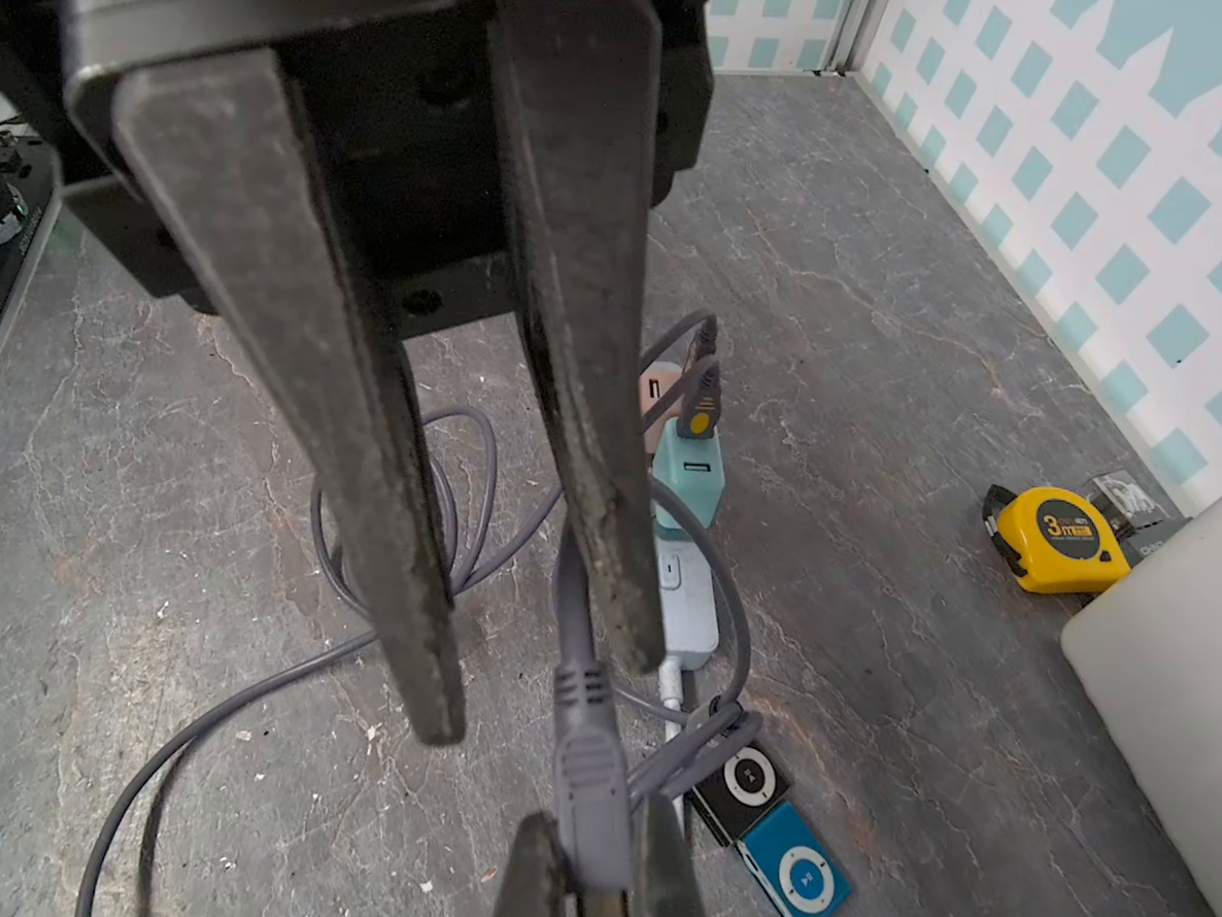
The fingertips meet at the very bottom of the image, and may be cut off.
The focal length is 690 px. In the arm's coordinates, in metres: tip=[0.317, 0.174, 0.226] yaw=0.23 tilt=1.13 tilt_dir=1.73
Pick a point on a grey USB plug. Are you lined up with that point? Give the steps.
Grey USB plug: pixel (591, 795)
Where the gripper would land, going straight down: (583, 870)
Gap right in the picture: about -0.001 m
Gap up in the picture: about 0.005 m
Picture right, in the arm's axes = (cos(yaw), sin(yaw)) = (cos(0.23), sin(0.23)) = (0.974, 0.228)
Picture up, in the arm's axes = (-sin(yaw), cos(yaw)) = (-0.228, 0.974)
Move = gap right * picture right + gap up * picture up = -0.001 * (0.974, 0.228) + 0.005 * (-0.228, 0.974) = (-0.002, 0.005) m
New position = tip + move = (0.317, 0.174) + (-0.002, 0.005) = (0.315, 0.179) m
Length of the move = sqrt((-0.002)^2 + 0.005^2) = 0.005 m
Lined up (within 0.02 m)? 0.005 < 0.02, so yes
